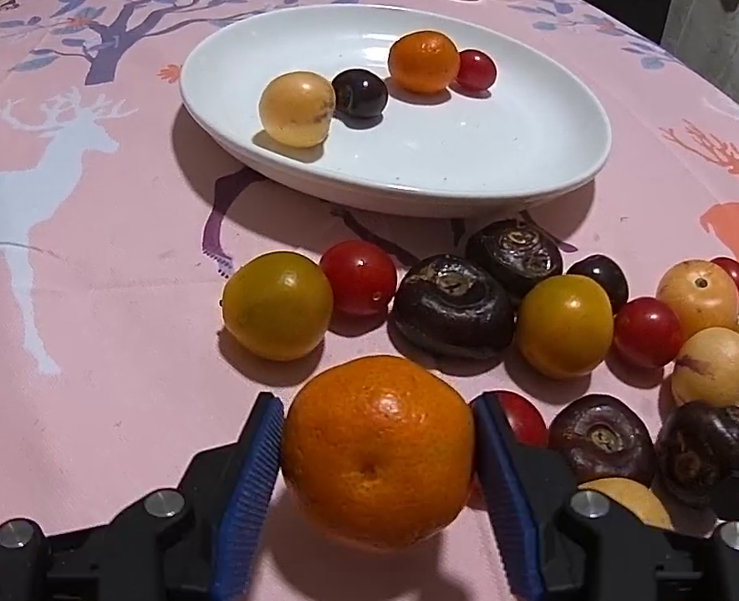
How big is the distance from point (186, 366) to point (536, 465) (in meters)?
0.128

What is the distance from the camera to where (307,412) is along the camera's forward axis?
111mm

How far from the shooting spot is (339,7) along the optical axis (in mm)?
358

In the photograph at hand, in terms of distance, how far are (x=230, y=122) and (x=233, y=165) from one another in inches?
1.10

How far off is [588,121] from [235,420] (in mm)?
266

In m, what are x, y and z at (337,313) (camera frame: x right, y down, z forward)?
(-0.013, 0.005, 0.200)

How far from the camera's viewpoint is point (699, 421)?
0.445ft

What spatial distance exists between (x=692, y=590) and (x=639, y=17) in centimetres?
191.4

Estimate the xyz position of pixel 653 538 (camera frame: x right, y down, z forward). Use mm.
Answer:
(45, 38, 66)

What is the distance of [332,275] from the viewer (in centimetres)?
18.7

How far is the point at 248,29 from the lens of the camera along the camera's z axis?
1.041 ft

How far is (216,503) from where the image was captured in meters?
0.081

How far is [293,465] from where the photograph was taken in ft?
0.363

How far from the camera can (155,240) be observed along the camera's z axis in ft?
0.705

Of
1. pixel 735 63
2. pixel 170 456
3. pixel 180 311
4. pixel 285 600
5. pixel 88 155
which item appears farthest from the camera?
pixel 735 63

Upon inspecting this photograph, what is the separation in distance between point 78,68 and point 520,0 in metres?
0.551

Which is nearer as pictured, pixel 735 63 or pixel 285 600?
pixel 285 600

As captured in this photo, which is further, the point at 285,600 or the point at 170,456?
the point at 170,456

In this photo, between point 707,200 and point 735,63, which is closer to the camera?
point 707,200

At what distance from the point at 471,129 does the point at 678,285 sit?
0.160m

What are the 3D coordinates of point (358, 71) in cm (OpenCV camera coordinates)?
(-0.7, -13.1, 27.5)

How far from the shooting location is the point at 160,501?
78mm

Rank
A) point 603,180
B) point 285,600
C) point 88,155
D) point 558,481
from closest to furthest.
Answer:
point 558,481, point 285,600, point 88,155, point 603,180
